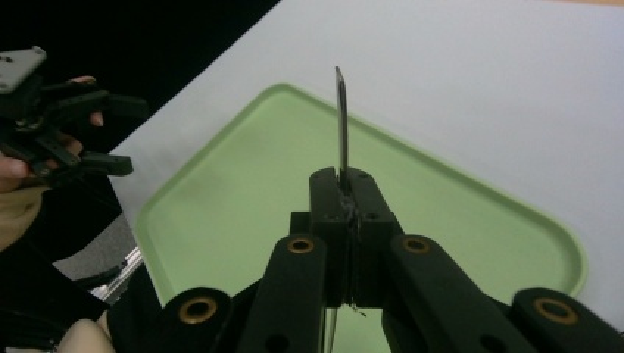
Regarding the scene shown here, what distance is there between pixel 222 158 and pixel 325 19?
10.52 inches

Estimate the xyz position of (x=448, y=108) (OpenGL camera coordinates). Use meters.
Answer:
(0.133, 0.066, -0.309)

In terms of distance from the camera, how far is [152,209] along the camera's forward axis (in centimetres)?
41.1

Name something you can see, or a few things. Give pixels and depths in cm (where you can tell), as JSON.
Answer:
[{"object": "handle", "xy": [340, 125]}, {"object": "tray", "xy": [243, 199], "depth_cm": 35.5}]

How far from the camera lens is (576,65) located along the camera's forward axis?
10.90 inches

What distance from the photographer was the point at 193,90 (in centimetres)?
53.9

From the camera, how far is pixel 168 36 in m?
0.894

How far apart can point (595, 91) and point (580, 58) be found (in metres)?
0.042

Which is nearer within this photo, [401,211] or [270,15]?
[401,211]

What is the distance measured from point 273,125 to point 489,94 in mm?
238

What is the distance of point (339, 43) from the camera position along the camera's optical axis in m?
0.441

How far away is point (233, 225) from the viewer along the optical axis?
1.118 ft

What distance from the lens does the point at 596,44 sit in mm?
280

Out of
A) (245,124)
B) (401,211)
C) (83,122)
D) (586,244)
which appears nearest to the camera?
(586,244)

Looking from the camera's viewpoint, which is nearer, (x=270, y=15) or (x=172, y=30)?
(x=270, y=15)

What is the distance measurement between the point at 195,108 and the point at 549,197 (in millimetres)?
468

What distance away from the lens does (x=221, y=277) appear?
12.30 inches

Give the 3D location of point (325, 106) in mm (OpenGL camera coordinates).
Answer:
(17, 80, -368)
